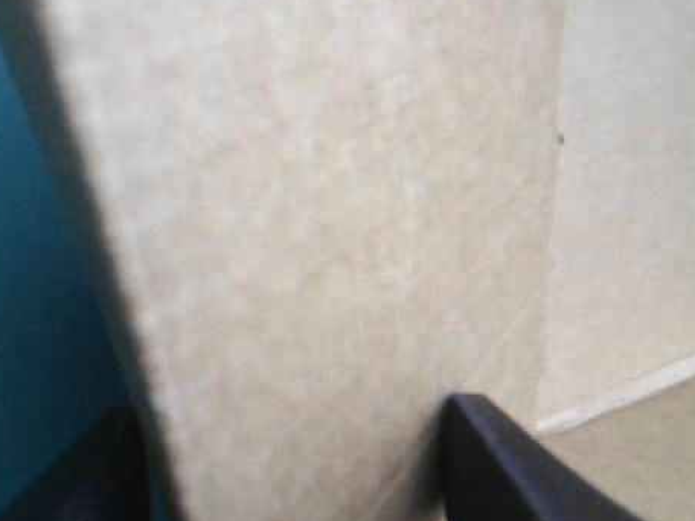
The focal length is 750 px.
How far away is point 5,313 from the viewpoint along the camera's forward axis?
212 millimetres

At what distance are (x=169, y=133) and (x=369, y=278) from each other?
0.125 feet

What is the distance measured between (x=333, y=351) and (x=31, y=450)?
0.535 feet

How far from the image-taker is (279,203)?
7.4 cm

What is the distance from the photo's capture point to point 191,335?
2.64 inches

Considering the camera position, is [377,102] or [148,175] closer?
[148,175]

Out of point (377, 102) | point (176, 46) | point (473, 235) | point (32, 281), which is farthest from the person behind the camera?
point (32, 281)

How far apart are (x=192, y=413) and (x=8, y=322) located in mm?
166

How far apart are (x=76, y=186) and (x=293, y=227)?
24 mm

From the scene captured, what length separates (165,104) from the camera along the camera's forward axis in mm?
59

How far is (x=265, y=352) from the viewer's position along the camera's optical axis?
0.077 meters

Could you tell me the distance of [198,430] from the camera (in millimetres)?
71

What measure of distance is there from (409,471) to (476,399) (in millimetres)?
15

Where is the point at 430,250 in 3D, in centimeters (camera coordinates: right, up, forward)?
(1.1, 0.1, 10.6)

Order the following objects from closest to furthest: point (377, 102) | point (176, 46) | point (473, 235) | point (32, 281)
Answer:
1. point (176, 46)
2. point (377, 102)
3. point (473, 235)
4. point (32, 281)

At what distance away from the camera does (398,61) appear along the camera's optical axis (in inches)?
3.45

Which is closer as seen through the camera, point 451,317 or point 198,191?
point 198,191

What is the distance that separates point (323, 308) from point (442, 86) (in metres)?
0.035

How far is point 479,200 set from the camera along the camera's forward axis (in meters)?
0.117

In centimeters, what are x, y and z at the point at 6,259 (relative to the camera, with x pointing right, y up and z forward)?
(-9.8, 0.0, 21.2)

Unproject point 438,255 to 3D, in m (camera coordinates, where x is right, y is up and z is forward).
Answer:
(0.013, 0.001, 0.108)

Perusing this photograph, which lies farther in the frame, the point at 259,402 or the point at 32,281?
the point at 32,281

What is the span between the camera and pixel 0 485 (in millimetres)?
214
